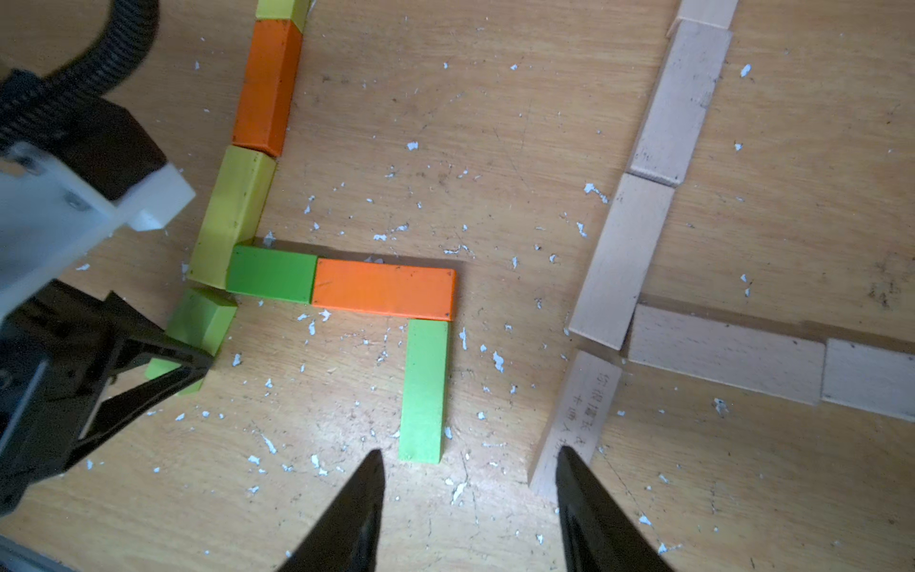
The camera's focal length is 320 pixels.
forward gap from the jaw tips along the approach axis to the orange block near 360,287 = 11.2 cm.
hand lateral shift for the green block near 427,332 = 2.3 cm left.
axial distance tip to the pale plank near 754,360 = 6.8 cm.
the pale plank near 754,360 horizontal side vs hand = Right.
